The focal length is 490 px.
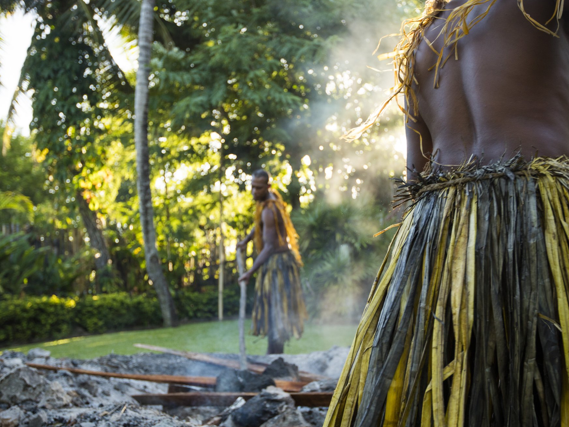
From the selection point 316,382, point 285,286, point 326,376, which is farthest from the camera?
point 285,286

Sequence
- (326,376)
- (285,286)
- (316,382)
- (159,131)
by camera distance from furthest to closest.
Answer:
(159,131)
(285,286)
(326,376)
(316,382)

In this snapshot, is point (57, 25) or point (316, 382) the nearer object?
point (316, 382)

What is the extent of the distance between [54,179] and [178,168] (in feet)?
9.93

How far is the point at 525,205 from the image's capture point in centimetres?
114

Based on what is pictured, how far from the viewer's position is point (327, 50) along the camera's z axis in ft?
29.2

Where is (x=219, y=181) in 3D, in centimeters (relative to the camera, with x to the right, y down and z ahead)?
(-140, -70, 1067)

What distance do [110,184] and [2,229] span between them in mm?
4483

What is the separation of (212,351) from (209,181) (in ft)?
19.2

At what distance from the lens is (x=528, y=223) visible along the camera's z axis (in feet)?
3.65

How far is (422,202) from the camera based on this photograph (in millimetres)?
1327

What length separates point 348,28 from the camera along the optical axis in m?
9.35

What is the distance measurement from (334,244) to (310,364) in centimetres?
454

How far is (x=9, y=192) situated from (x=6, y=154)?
31.7ft

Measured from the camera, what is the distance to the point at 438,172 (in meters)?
1.32

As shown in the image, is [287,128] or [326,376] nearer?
[326,376]

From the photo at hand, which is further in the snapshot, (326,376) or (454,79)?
(326,376)

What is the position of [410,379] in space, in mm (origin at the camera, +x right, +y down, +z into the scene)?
(278, 366, 1047)

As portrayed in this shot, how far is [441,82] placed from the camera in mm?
1388

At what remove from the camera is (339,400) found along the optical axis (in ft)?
3.77

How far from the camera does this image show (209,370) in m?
4.51

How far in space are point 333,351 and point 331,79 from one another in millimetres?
6394

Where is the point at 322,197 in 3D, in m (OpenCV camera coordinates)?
(0.80, -0.33, 10.31)
